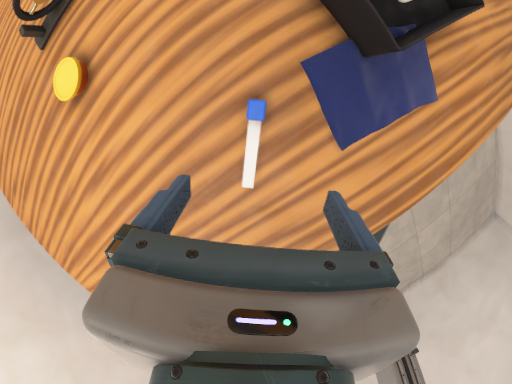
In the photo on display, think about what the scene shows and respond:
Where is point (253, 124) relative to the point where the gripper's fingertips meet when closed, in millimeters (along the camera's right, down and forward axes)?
(-6, -91, 102)

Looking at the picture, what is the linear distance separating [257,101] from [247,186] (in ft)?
0.411

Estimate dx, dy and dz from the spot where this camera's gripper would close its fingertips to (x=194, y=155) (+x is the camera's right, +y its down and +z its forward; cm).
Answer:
(-9.3, -5.5, 12.7)

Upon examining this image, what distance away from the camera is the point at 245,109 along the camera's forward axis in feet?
0.853

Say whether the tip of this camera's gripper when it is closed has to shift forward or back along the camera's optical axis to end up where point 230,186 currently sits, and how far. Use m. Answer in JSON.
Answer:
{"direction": "forward", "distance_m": 0.150}

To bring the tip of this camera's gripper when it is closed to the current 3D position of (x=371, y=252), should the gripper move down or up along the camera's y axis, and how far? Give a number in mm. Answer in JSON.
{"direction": "down", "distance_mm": 25}

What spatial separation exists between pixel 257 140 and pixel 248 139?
0.012 meters

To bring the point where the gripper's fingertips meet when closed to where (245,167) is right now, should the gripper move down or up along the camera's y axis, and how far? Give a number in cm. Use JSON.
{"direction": "up", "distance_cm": 3.6}

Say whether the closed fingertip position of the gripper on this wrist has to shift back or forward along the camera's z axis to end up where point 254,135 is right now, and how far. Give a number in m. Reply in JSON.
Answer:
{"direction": "forward", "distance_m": 0.109}

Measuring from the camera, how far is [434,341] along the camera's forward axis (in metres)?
1.034

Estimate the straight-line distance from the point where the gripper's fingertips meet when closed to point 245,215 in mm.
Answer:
179

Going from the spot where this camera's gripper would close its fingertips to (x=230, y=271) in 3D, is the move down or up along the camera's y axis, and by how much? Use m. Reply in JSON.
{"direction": "down", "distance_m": 0.025}

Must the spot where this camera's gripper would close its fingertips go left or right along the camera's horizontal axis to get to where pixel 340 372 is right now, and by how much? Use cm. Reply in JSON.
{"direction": "right", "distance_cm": 1.8}

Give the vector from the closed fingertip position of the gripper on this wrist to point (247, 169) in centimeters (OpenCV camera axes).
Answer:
(-1.5, -3.4, 13.2)

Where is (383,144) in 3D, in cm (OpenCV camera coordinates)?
(20.0, -7.4, 27.5)

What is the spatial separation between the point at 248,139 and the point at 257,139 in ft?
0.040

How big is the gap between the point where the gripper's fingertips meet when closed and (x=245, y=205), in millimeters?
167

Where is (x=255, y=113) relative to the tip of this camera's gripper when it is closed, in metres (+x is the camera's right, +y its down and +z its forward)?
(-0.003, -0.101, 0.086)

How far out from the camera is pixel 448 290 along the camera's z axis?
127.7 cm

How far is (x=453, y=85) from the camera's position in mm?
212
